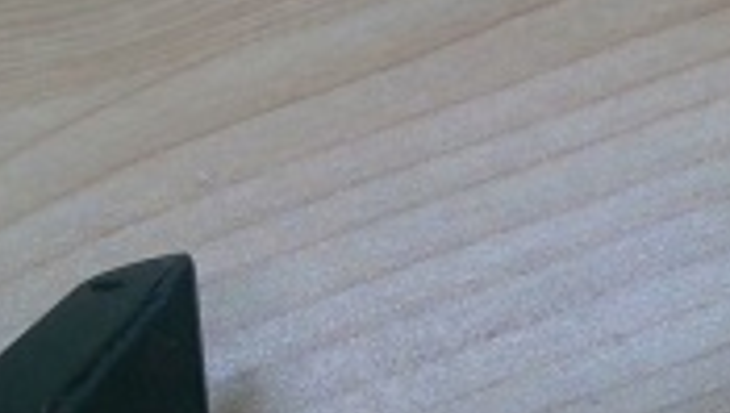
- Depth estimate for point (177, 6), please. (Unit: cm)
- 14.4 centimeters.
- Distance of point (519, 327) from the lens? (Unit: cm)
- 11.3 centimeters.
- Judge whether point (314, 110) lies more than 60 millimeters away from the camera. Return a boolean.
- True
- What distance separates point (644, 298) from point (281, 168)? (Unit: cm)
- 5.2 centimeters.
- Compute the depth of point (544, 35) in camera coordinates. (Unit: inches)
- 5.3 inches.
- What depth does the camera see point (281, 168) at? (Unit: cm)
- 12.7 centimeters.
